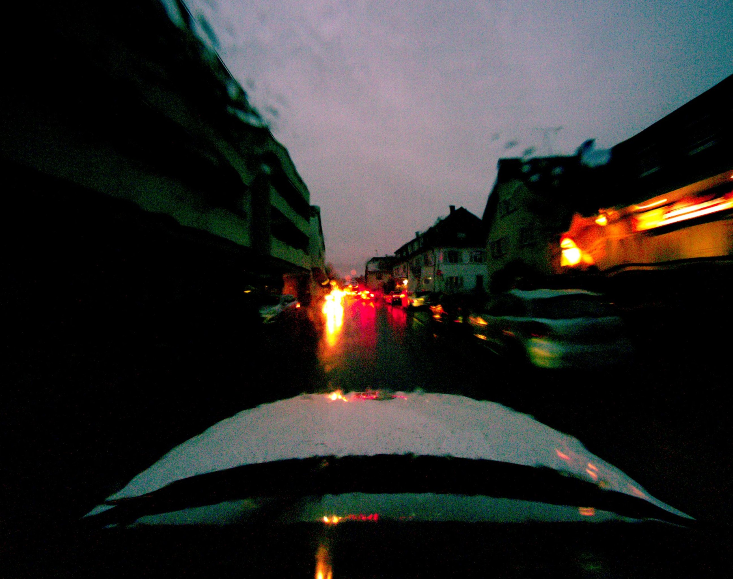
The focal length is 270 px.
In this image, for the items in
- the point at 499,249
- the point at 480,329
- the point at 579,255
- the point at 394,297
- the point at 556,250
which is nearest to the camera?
the point at 480,329

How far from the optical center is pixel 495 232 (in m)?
21.6

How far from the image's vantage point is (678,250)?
27.1 feet

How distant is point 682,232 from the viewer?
814 cm

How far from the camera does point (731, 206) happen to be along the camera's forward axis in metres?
6.87

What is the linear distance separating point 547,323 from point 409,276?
4472 centimetres

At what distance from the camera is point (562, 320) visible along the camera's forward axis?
156 inches

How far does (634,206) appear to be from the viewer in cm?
871

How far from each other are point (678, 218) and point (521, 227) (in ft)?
31.7

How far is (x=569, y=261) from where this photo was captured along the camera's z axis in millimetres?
12321

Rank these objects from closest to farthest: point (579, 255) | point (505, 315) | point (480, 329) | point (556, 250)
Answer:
1. point (505, 315)
2. point (480, 329)
3. point (579, 255)
4. point (556, 250)

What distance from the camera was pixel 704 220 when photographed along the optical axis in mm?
7587

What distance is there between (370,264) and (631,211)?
62967mm

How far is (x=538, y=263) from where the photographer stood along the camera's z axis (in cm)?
1577

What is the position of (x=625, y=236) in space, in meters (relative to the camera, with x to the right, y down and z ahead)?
(9.24, -1.83, 9.96)

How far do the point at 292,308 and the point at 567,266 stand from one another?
14875 mm

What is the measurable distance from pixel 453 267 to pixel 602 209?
1099 inches

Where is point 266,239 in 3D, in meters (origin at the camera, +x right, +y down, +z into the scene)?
(-6.13, -2.81, 15.99)

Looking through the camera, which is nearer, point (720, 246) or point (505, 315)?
point (505, 315)

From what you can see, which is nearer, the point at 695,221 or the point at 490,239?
the point at 695,221

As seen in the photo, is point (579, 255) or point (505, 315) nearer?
point (505, 315)

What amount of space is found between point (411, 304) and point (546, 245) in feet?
29.6

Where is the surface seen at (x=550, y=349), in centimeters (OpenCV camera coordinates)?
(256, 87, 393)
